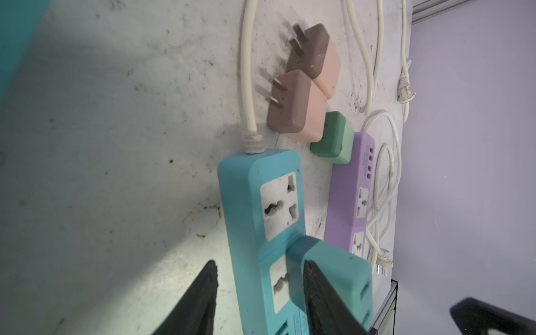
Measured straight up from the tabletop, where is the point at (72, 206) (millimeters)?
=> It's 0mm up.
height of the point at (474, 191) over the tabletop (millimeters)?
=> Its height is 138mm.
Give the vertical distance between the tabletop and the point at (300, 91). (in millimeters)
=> It's 26mm up.
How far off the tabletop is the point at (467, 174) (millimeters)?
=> Its height is 126mm.
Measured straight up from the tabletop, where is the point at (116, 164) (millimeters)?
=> It's 0mm up.
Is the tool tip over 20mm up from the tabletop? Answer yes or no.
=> Yes.
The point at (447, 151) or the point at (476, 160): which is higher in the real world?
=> It's the point at (476, 160).
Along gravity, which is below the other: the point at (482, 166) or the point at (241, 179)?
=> The point at (241, 179) is lower.
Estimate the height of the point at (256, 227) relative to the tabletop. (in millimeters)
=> It's 31mm up.
